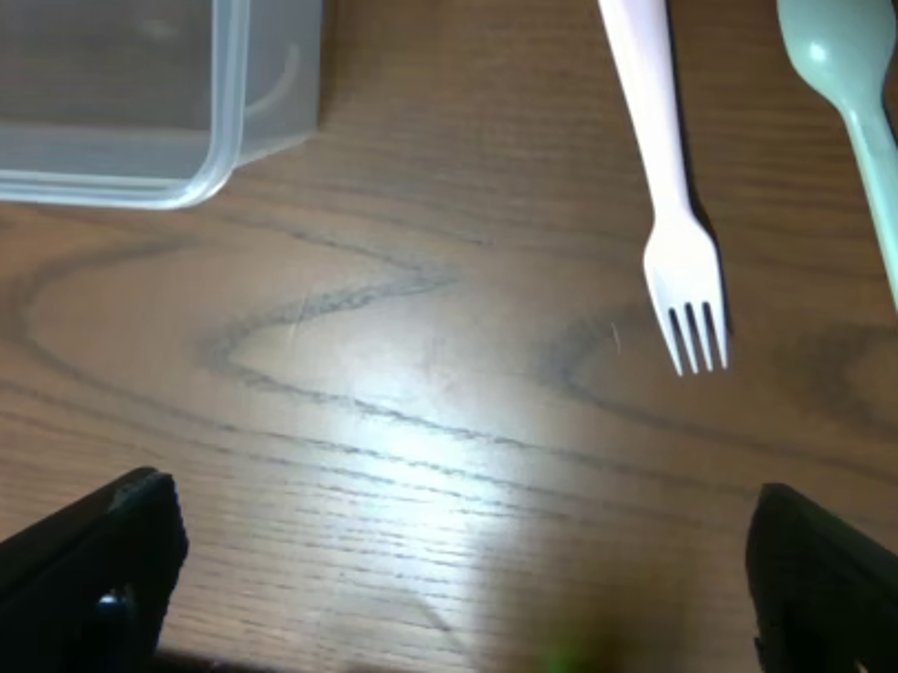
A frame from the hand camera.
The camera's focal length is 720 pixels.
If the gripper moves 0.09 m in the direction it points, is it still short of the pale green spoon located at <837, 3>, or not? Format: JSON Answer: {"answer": true}
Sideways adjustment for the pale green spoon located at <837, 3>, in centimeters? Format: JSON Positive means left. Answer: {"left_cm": -12.0}
